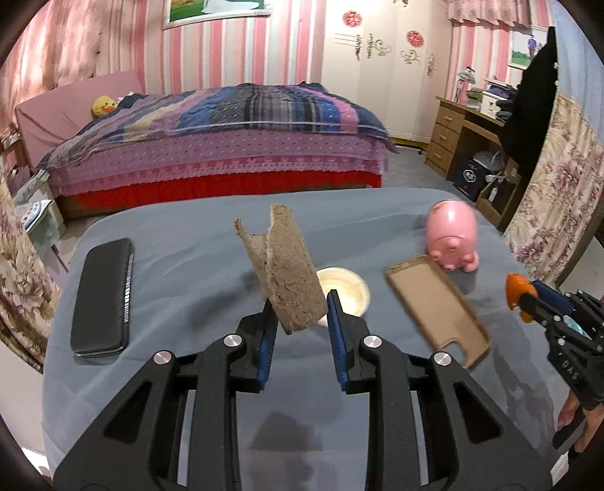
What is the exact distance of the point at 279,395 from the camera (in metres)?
0.151

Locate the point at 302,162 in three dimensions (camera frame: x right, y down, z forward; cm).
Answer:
(0.6, -36.6, 105.6)

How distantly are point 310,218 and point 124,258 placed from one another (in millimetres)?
244

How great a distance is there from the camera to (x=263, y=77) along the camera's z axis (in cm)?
228.9

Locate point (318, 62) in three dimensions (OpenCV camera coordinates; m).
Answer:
(0.200, -2.087, 2.157)

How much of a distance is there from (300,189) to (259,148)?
291 millimetres

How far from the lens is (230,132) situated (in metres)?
0.916

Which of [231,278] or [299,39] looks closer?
[231,278]

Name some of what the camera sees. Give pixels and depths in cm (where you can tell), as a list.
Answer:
- black case (102, 296)
- grey-blue table cloth (189, 264): 23.5 cm
- torn brown cardboard tube (281, 272): 9.3 cm
- orange peel (515, 288)
- phone case (438, 306): 21.8 cm

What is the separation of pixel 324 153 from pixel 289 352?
100.4 centimetres

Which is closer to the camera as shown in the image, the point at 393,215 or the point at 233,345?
the point at 233,345

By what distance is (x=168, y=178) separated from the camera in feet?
3.211

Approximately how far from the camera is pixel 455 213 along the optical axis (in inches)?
9.68

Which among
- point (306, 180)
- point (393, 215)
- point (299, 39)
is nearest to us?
point (393, 215)

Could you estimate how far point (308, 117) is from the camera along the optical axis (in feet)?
3.104

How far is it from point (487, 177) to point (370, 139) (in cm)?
124.6

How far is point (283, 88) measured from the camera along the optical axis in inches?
64.72

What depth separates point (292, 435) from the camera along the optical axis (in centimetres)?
12.6
